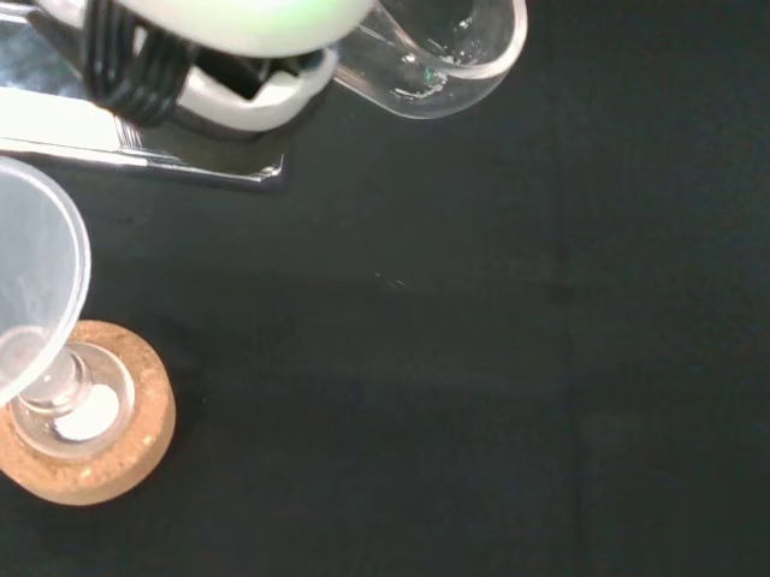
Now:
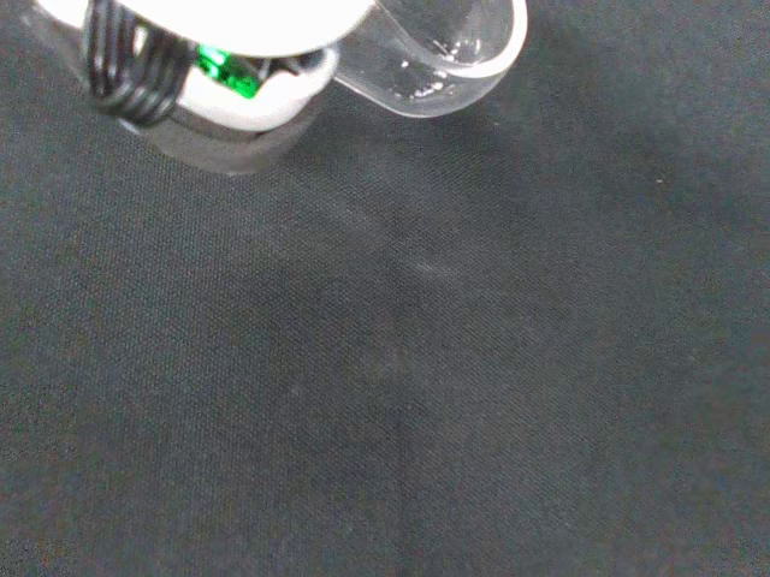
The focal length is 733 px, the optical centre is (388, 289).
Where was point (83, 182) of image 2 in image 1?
[459, 226]
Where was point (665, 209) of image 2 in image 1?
[674, 240]
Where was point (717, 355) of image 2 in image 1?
[696, 295]
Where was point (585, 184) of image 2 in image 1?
[640, 230]
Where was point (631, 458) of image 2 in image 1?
[659, 327]
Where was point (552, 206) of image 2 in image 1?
[627, 237]
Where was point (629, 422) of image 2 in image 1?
[659, 315]
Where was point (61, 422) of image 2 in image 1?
[462, 299]
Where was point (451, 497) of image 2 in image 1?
[591, 333]
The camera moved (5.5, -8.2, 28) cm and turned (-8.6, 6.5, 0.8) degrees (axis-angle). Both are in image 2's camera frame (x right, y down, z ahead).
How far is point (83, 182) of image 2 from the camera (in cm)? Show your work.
Same point in image 1: (459, 226)
Lens distortion: small
Corrected for the turn = (459, 226) rotated by (8.6, -6.5, -0.8) degrees = (375, 113)
Parallax in x = 375 - 83 = 292 px
Pixels from centre = 375 - 388 = -13 px
Depth = (focal length × move right - pixels from centre × move ahead) / parallax = (733 × 5.5 - (-13) × 28) / 292 = (4031.5 - (-364)) / 292 = 4395.5 / 292 = 15.1 cm
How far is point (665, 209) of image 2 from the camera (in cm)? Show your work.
Same point in image 1: (674, 240)
Lens distortion: small
Corrected for the turn = (674, 240) rotated by (8.6, -6.5, -0.8) degrees = (585, 128)
Parallax in y = 128 - 209 = -81 px
Pixels from centre = 128 - 289 = -161 px
Depth = (focal length × move down - pixels from centre × move ahead) / parallax = (733 × (-8.2) - (-161) × 28) / (-81) = (-6010.6 - (-4508)) / (-81) = -1502.6 / (-81) = 18.6 cm
